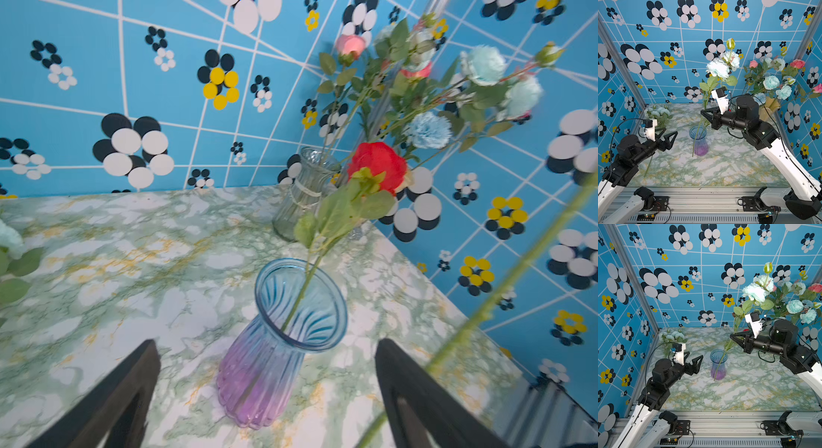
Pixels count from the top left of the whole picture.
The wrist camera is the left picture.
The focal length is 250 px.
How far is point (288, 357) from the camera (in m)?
0.265
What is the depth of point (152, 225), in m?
0.558
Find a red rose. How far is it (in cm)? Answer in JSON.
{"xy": [377, 165], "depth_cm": 33.2}
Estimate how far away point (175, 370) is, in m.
0.369
